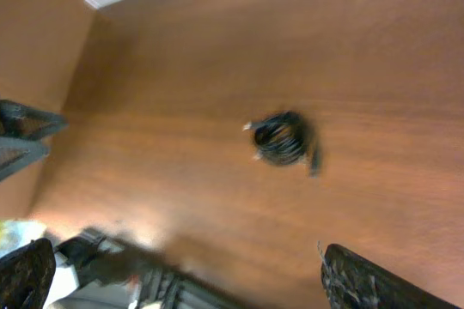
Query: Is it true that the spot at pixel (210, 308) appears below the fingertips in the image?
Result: Yes.
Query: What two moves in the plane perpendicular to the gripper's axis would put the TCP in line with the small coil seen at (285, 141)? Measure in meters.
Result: The gripper should go 0.161 meters to the right and 0.108 meters down.
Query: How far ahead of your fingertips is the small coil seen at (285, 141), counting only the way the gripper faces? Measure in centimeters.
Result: That'd be 37.5 centimeters.
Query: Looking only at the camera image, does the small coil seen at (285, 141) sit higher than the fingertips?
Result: Yes.
